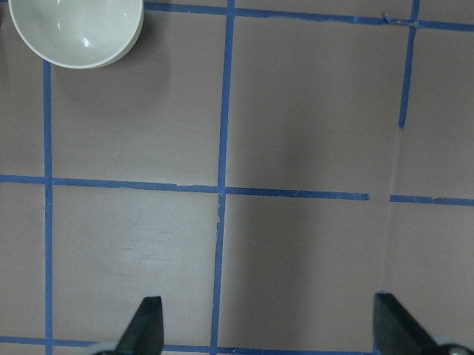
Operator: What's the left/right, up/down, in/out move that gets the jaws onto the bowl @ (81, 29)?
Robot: 221 mm left / 219 mm up / 314 mm forward
